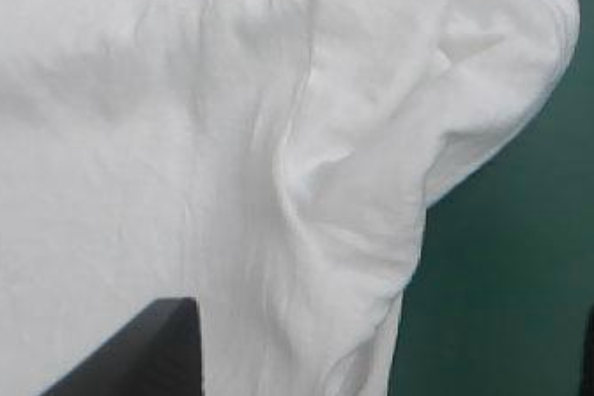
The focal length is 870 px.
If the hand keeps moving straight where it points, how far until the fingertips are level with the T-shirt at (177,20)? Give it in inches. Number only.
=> 7.5
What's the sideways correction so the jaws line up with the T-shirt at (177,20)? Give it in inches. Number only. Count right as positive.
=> -2.8
